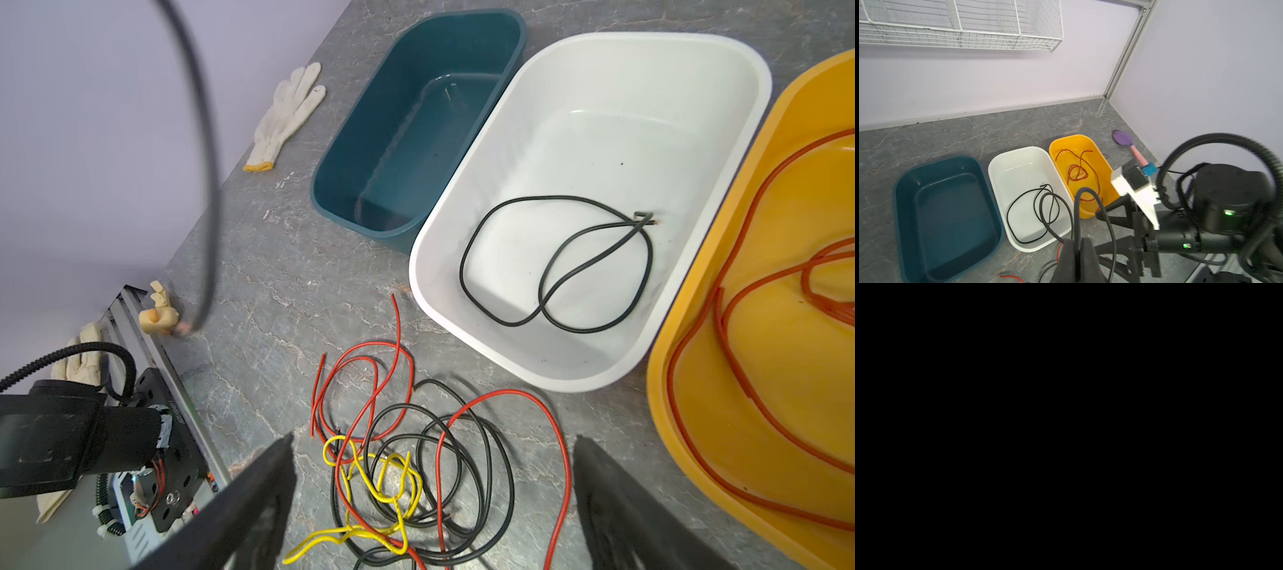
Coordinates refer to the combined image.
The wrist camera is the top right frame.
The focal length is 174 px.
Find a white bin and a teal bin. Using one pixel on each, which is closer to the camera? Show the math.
White bin: pixel (995, 165), depth ~ 45.3 cm
Teal bin: pixel (904, 214), depth ~ 34.9 cm
Comparison: 34.9 < 45.3
Closer: teal bin
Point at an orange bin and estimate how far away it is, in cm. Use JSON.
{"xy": [1065, 141], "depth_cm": 56.7}
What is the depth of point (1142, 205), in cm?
24.4
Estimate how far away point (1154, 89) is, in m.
0.727
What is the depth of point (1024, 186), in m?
0.493
